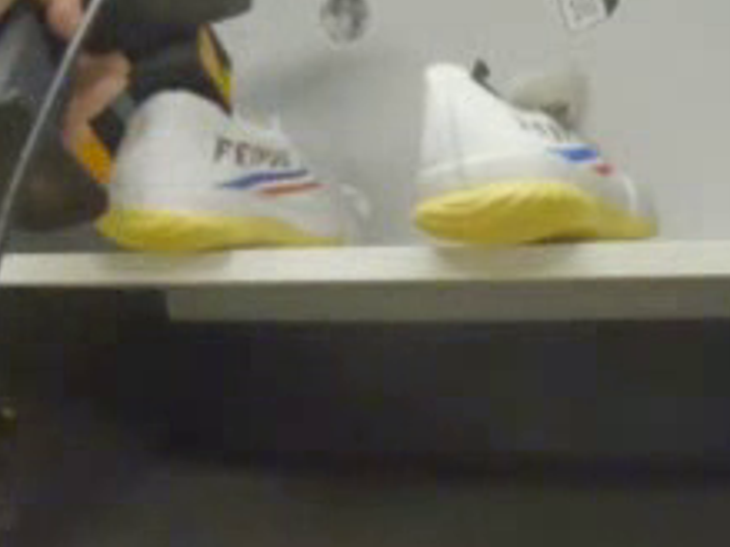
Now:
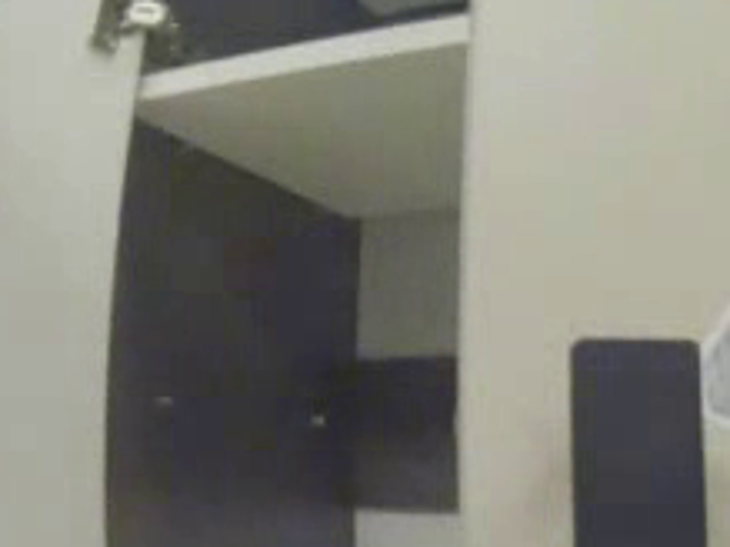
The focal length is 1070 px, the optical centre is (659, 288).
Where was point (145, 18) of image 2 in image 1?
out of view
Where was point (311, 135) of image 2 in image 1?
out of view
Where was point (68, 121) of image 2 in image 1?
out of view
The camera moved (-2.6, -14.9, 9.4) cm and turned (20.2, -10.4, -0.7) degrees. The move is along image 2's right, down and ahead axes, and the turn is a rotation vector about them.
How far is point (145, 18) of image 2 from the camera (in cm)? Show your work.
Same point in image 1: out of view, so can't triangulate
Depth: about 49.0 cm
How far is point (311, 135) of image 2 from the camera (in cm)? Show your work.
Same point in image 1: out of view, so can't triangulate
Depth: about 55.6 cm
